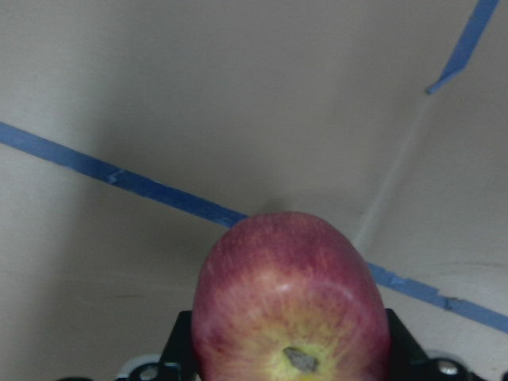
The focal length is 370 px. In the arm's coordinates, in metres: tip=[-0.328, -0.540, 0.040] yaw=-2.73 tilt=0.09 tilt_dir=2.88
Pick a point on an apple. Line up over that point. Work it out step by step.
Apple: at (288, 309)
Where the gripper would land: (284, 323)
Gap right in the image ≈ -0.004 m
Gap up in the image ≈ 0.024 m
Image right, in the arm's axes = (cos(yaw), sin(yaw)) = (cos(-2.73), sin(-2.73)) = (-0.916, -0.400)
Image up, in the arm's axes = (-sin(yaw), cos(yaw)) = (0.400, -0.916)
Move = gap right · image right + gap up · image up = -0.004 · (-0.916, -0.400) + 0.024 · (0.400, -0.916) = (0.013, -0.020) m
New position = tip + move = (-0.328, -0.540) + (0.013, -0.020) = (-0.315, -0.560) m
Distance to move = √(0.013² + (-0.020)²) = 0.024 m
Lined up before moving (within 0.02 m)? 0.024 ≥ 0.02, so no
